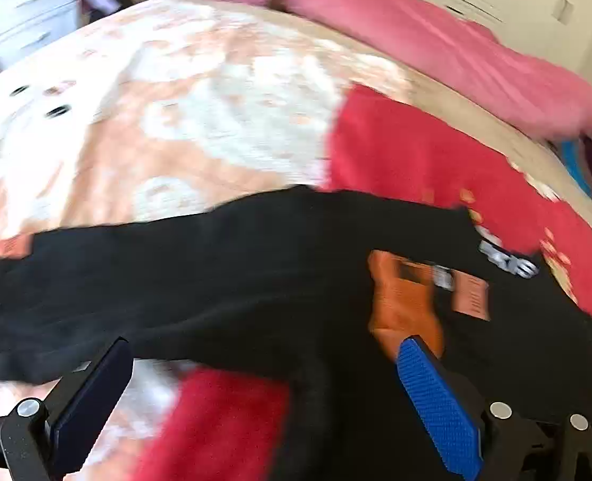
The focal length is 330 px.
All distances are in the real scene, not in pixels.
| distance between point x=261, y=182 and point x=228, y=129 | 0.09 m |
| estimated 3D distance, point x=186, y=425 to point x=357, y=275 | 0.15 m |
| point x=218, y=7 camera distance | 0.67 m |
